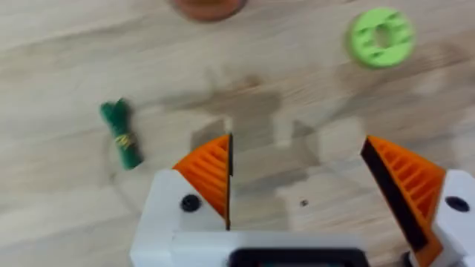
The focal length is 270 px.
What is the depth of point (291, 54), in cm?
41.0
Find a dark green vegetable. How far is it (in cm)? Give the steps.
Location: (120, 133)
Edge pixels: (112, 102), (134, 167)
Apparent size = √((134 - 112)² + (167 - 102)²) = 69 px
Physical size ≈ 9.6 cm
Distance from the camera = focal length × physical size / apparent size = 270 × 9.6 / 69 = 37.6 cm
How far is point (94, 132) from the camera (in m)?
0.393
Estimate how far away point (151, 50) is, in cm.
39.5
